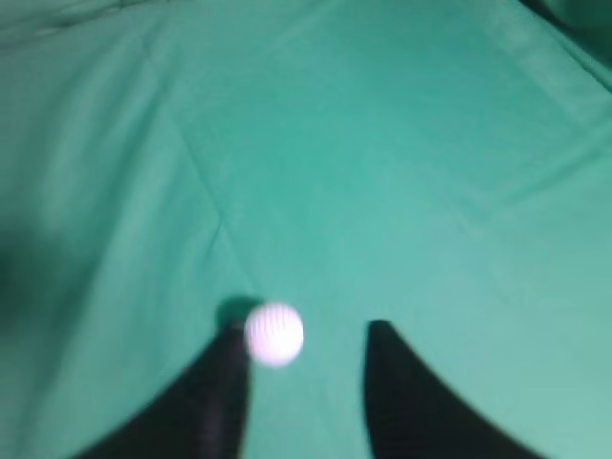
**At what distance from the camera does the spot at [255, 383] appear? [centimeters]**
8.3 centimeters

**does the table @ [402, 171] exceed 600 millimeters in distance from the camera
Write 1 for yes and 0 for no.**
0

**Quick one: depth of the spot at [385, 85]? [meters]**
0.449 meters

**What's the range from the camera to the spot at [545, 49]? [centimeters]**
46.1 centimeters

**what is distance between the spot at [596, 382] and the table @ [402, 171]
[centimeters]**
20.6 centimeters

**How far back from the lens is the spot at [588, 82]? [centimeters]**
43.7 centimeters

